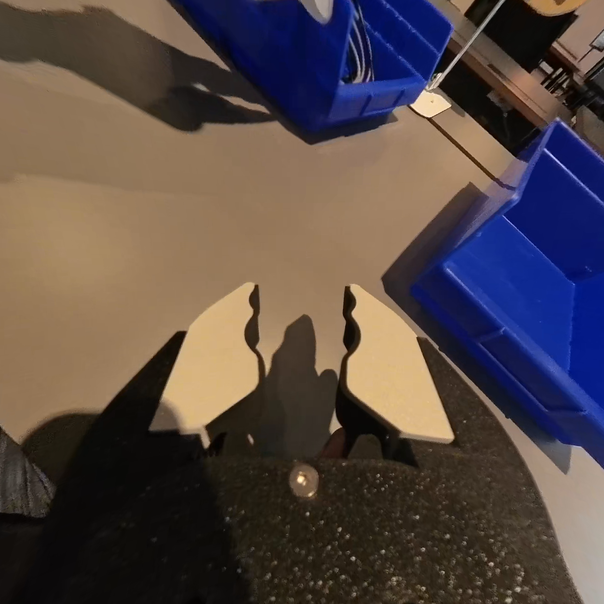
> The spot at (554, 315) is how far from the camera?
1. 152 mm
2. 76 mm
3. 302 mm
3
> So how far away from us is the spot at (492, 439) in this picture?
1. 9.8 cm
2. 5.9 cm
2
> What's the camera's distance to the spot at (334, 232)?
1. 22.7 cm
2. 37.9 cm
1
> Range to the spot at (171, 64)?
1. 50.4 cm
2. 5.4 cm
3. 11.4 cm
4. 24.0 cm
4
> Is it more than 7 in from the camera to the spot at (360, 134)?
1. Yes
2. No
1
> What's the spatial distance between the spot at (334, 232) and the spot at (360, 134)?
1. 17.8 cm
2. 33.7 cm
1
